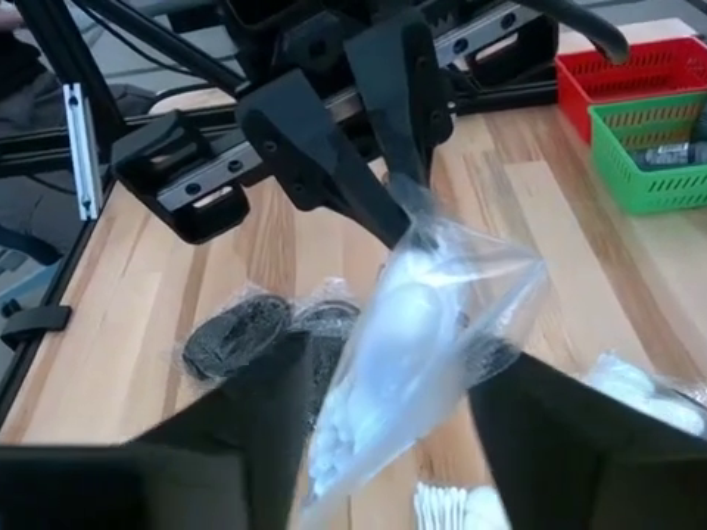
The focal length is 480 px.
Work out how far the point at (134, 383) is from the camera's viewpoint. (Unit: cm) Tell me briefly.
It's roughly 38.2 cm from the lens.
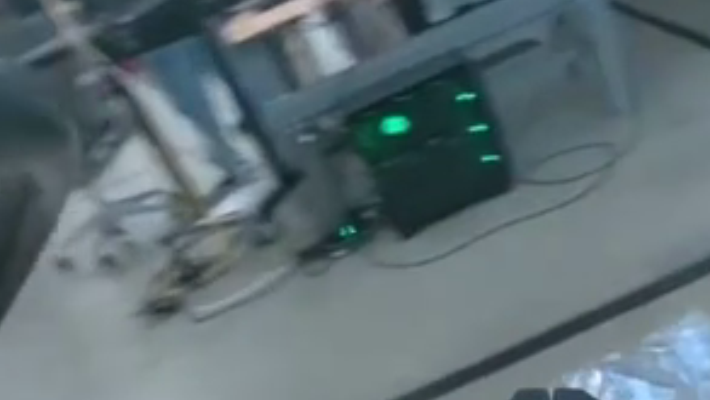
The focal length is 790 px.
Work out how far the point at (594, 335) is from the camera's viewpoint. (Unit: cm) Tell me briefly.
It's roughly 188.9 cm from the lens.
